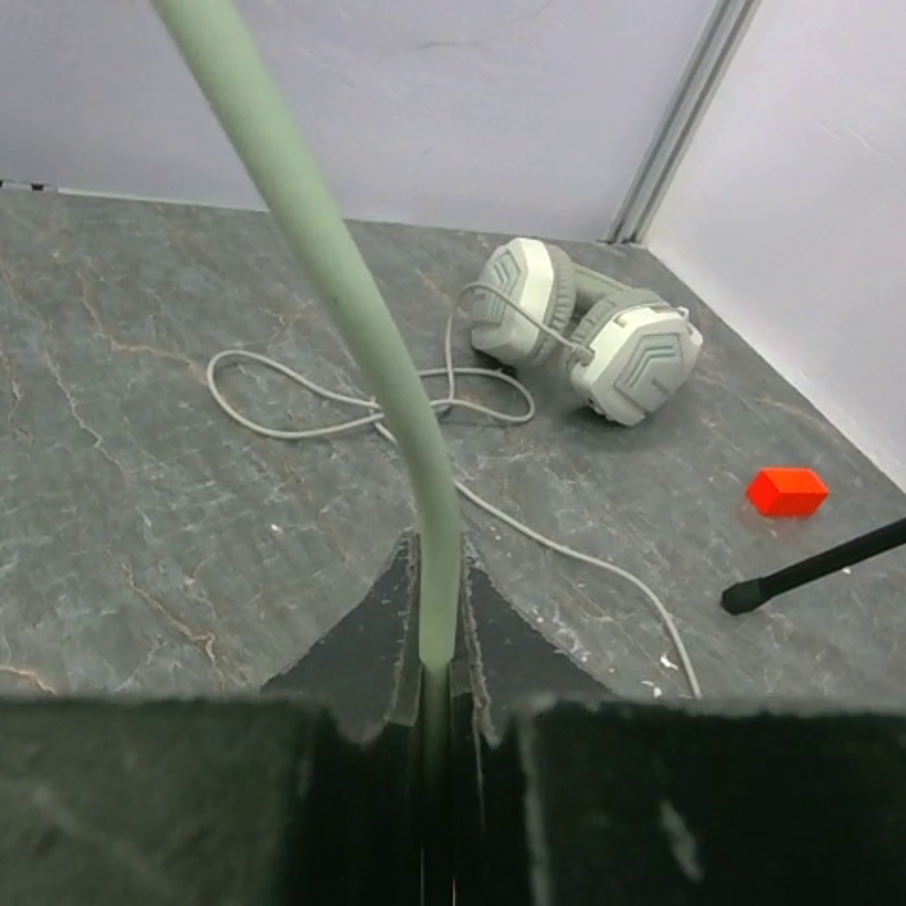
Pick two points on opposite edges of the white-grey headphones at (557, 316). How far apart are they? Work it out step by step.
Real span ≈ 16.6 cm
Edge pixels: (480, 275), (682, 382)
Span in the image = sqrt((682 - 480)^2 + (382 - 275)^2) = 229 px
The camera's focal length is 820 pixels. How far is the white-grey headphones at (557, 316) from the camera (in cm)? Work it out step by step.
Distance from the camera = focal length * real span / span in the image = 820 * 16.6 / 229 = 59.4 cm
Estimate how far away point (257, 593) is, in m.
0.403
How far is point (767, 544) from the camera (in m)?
0.569
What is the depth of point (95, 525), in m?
0.403
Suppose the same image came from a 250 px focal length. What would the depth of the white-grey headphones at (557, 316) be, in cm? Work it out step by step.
Distance from the camera = focal length * real span / span in the image = 250 * 16.6 / 229 = 18.1 cm
